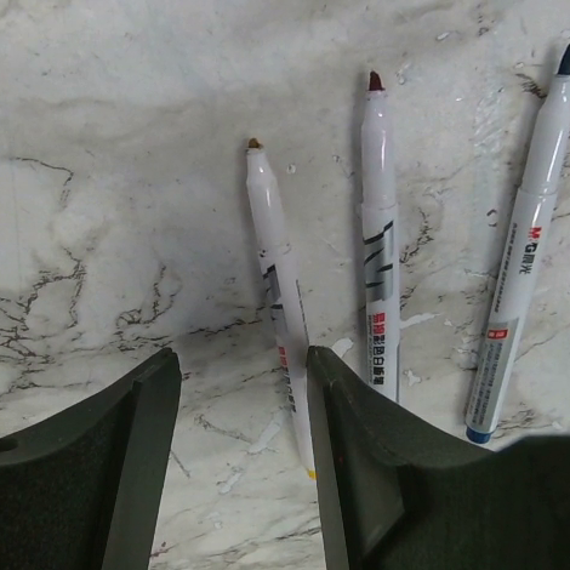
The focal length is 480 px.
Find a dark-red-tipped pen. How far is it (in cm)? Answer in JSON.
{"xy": [380, 243], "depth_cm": 13.1}
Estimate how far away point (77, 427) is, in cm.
8.3
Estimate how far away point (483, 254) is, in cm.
14.7
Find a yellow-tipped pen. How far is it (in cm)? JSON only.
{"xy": [279, 279], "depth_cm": 13.9}
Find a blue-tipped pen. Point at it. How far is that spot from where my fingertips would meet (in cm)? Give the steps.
Where the fingertips would meet: at (242, 356), depth ≈ 14.9 cm
Blue-tipped pen: at (522, 243), depth ≈ 13.6 cm
Forward = object depth - fingertip depth = 13.6 - 14.9 = -1.3 cm
Right of the fingertips ≈ 8.1 cm
Down from the fingertips ≈ -3.4 cm
Total distance = sqrt(forward^2 + right^2 + down^2) = sqrt((-1.3)^2 + 8.1^2 + (-3.4)^2) = 8.9 cm
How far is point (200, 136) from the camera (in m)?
0.12
